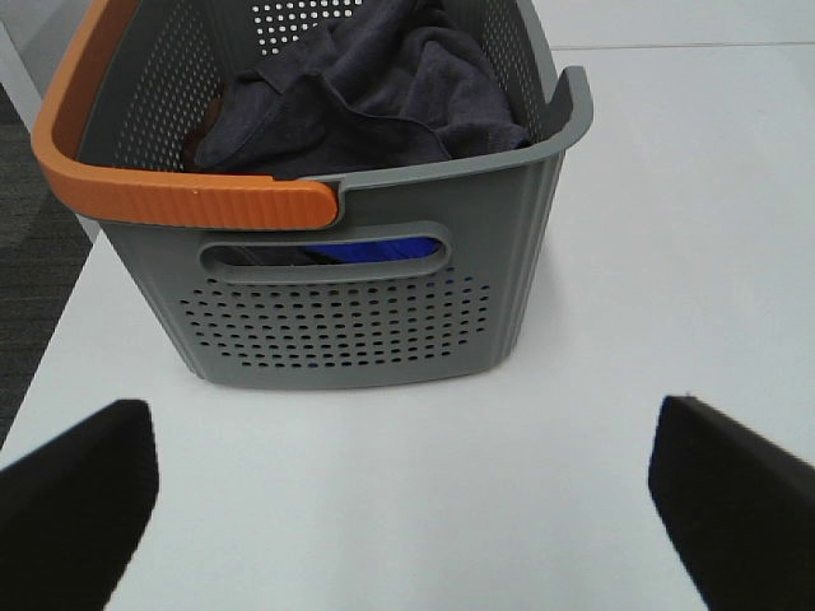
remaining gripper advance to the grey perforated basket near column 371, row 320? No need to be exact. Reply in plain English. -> About 22 centimetres.
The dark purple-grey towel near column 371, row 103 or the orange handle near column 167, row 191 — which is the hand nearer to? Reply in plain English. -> Closer one's the orange handle.
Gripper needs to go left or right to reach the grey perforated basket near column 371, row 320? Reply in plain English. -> Easy: left.
